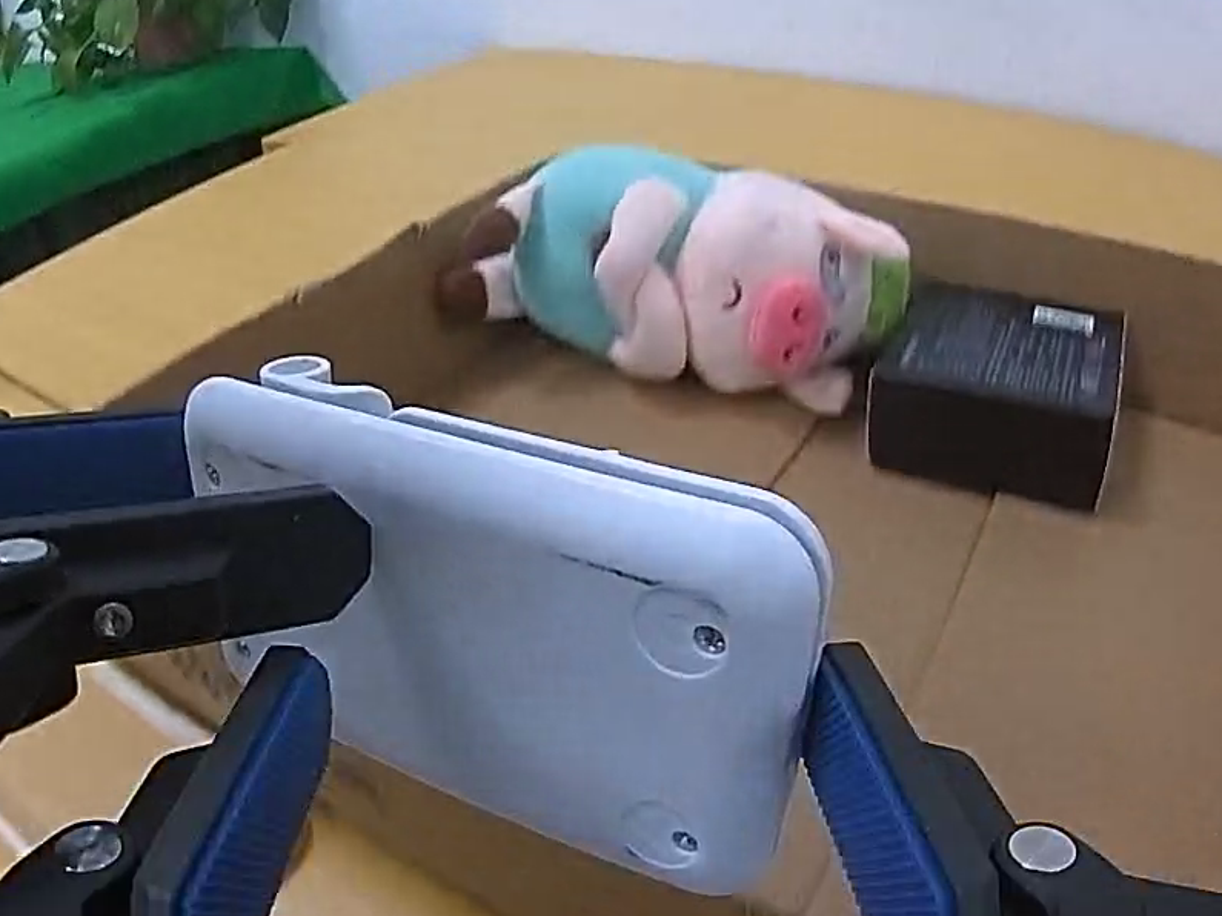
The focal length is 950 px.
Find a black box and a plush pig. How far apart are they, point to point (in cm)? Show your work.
Black box: pixel (999, 394), depth: about 32.6 cm
Plush pig: pixel (657, 263), depth: about 39.3 cm
Gap across the image: about 13.5 cm
Depth gap = 39.3 - 32.6 = 6.7 cm
Straight-line distance = sqrt(gap across the image^2 + depth gap^2) = sqrt(13.5^2 + 6.7^2) = 15.1 cm
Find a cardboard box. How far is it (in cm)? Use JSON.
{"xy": [1213, 672], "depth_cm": 25.7}
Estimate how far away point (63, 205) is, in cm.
110.6
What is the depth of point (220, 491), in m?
0.145
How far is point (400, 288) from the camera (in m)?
0.410
